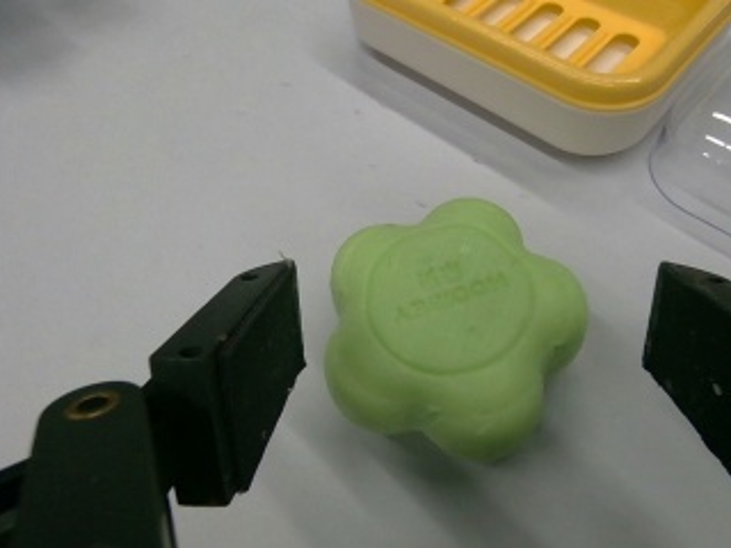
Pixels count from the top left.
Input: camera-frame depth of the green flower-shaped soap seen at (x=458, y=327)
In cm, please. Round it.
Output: 11 cm
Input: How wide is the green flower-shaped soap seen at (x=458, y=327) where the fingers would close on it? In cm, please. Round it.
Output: 6 cm
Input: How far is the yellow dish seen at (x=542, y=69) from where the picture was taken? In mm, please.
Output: 152 mm
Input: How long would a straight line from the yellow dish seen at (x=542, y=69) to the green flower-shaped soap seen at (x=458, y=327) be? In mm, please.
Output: 91 mm
